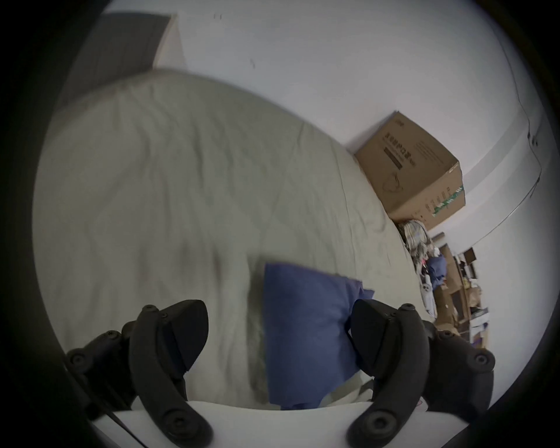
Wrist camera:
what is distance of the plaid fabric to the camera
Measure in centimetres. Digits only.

68.9

